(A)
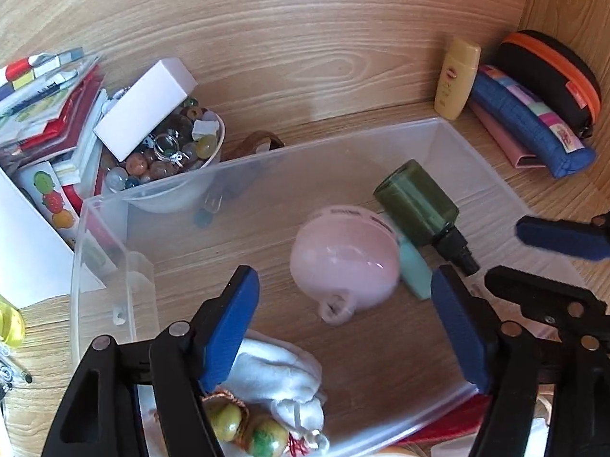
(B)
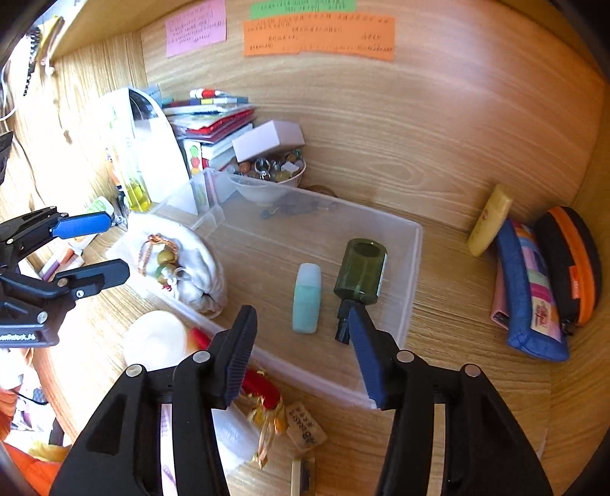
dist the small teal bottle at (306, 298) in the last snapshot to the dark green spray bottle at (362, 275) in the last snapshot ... 2.2 in.
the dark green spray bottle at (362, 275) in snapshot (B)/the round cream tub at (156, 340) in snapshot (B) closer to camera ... The round cream tub.
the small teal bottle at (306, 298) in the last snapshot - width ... 1.0 in.
